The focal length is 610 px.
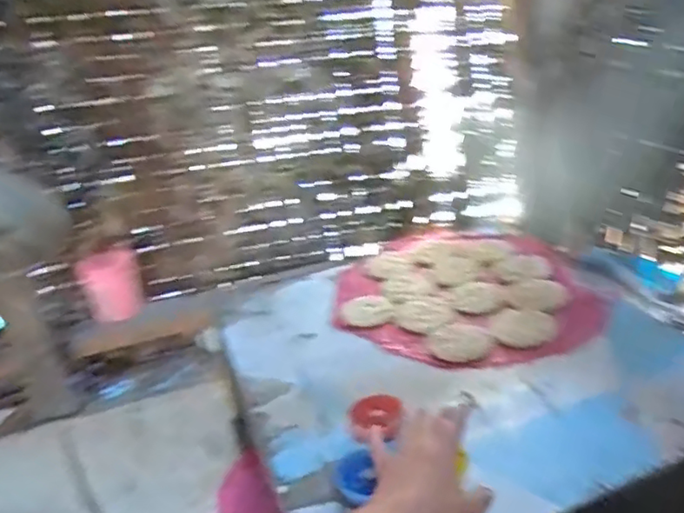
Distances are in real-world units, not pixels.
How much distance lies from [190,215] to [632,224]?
0.858 metres

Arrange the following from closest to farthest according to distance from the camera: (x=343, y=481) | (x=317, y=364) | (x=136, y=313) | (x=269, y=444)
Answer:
(x=343, y=481), (x=269, y=444), (x=317, y=364), (x=136, y=313)

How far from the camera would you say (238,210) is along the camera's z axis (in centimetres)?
122.3

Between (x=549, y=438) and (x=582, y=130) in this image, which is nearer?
(x=549, y=438)

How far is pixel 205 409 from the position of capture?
117.6 centimetres

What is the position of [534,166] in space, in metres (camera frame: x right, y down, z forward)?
(0.409, -0.191, 1.277)

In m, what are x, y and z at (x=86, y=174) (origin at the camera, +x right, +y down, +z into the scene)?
(-0.483, -0.156, 1.177)

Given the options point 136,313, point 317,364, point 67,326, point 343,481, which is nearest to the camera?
point 343,481

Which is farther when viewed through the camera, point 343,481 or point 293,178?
point 293,178

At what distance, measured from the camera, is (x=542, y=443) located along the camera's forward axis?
0.614m

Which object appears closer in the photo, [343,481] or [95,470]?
[343,481]

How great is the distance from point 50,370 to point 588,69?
1152mm

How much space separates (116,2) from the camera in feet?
3.520

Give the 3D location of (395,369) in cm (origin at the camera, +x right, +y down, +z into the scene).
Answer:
(6.5, 13.8, 73.9)

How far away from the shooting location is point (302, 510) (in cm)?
57.0

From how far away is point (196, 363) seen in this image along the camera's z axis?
1.161 metres

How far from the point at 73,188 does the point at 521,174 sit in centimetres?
89.1

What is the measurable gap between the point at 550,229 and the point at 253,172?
632 mm

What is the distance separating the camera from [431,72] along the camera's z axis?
121.9 cm

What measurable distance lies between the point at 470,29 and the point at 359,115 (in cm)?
27.8

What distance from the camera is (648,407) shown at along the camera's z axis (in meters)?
0.627

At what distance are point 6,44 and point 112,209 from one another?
32.1 cm

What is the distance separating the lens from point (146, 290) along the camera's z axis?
1.219 meters
